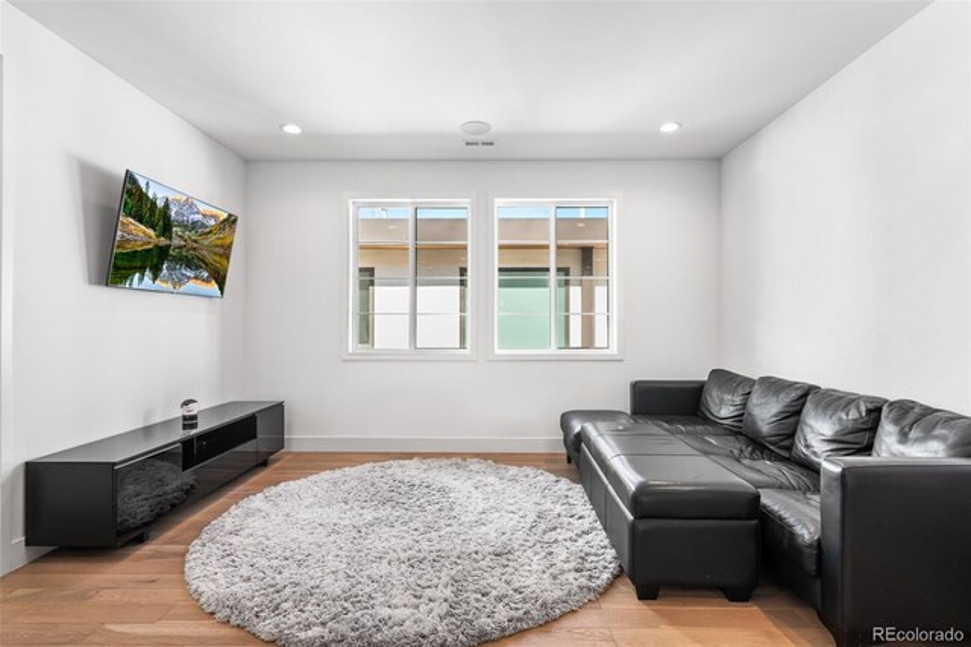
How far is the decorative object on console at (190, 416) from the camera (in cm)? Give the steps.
Edge pixels: (189, 398), (190, 430)
Actual size: about 21.8 cm
Apparent size = sqrt((190 - 189)^2 + (430 - 398)^2) = 32 px
Focal length: about 470 px
Depth = focal length * actual size / apparent size = 470 * 21.8 / 32 = 320.2 cm
